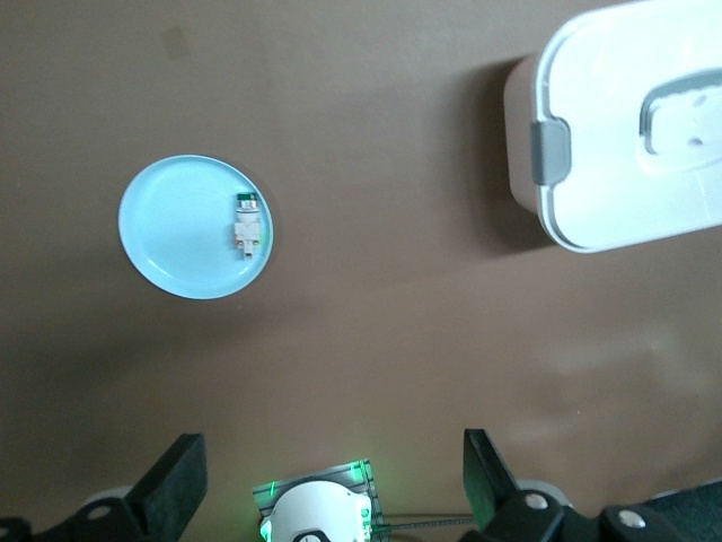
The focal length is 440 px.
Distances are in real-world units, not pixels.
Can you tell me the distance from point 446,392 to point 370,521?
27.0cm

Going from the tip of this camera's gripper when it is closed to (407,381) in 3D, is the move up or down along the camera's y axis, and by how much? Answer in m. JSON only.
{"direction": "down", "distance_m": 0.101}

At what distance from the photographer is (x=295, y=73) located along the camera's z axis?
1.707ft

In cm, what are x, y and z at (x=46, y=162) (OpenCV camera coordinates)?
(-37.7, -13.5, 51.4)

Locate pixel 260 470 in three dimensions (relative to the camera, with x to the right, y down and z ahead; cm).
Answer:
(-16.7, 31.1, 69.6)

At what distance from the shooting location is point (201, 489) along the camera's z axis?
14.7 cm

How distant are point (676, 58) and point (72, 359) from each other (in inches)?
31.34

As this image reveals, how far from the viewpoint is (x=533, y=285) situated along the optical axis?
0.655 m

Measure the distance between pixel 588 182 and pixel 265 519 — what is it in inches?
27.19

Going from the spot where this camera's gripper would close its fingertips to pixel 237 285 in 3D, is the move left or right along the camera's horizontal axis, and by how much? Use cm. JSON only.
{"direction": "left", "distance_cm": 15.9}

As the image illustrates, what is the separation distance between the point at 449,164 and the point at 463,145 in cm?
3.0

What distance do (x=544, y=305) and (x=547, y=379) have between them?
0.445 feet

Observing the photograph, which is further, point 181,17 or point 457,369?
point 457,369

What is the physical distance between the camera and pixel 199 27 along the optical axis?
49.1 centimetres

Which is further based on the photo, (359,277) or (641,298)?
(641,298)

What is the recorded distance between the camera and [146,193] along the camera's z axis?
53.8cm

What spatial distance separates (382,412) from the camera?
692 mm

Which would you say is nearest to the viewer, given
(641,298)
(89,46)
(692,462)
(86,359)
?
(89,46)

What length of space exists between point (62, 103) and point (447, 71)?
45.5 centimetres

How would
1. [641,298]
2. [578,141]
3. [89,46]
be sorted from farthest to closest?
[641,298]
[89,46]
[578,141]

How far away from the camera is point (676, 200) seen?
470 mm

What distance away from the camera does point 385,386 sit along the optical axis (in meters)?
0.677

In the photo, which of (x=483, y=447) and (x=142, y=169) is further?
(x=142, y=169)

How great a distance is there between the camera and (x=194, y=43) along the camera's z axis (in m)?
0.496

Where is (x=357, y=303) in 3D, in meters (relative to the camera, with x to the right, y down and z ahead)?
(-0.011, 0.039, 0.626)

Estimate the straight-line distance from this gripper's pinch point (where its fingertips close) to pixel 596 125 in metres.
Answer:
0.418

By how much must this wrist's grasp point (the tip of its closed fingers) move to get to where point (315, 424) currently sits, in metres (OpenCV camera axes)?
(-0.067, 0.169, 0.518)
